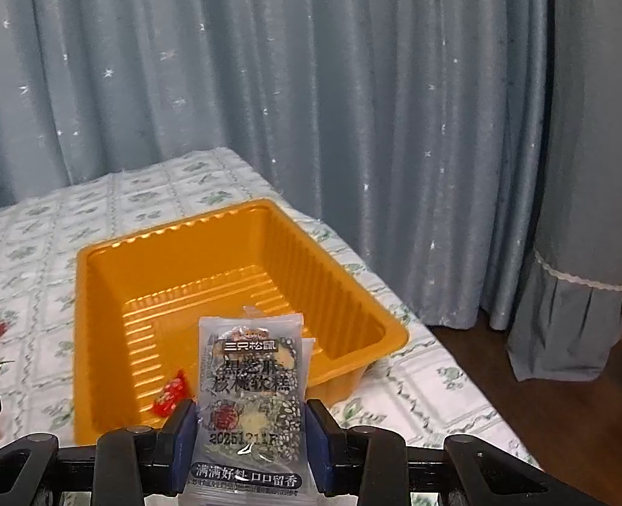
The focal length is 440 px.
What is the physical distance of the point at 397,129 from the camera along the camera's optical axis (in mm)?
1138

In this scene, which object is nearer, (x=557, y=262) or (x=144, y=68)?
(x=144, y=68)

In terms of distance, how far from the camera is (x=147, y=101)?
2.808 feet

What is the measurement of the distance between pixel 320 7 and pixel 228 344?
3.112 feet

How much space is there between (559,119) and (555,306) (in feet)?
1.71

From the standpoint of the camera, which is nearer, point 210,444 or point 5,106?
point 210,444

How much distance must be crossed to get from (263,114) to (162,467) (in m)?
1.00

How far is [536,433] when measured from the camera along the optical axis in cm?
114.2

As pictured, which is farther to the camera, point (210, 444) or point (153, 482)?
point (210, 444)

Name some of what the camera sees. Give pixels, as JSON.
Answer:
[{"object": "orange tray", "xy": [106, 319]}, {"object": "clear snack packet", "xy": [251, 397]}]

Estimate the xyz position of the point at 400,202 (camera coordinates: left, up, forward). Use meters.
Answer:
(-0.258, 0.147, 1.278)

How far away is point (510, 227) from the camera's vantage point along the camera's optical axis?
4.321ft

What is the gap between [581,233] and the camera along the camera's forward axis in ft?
3.49

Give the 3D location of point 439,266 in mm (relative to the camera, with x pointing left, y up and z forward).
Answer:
(-415, -36, 1416)

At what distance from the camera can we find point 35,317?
42.9cm

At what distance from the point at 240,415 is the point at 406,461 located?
0.212 feet

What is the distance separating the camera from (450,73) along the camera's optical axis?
1126 millimetres

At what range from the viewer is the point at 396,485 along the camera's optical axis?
0.232 ft
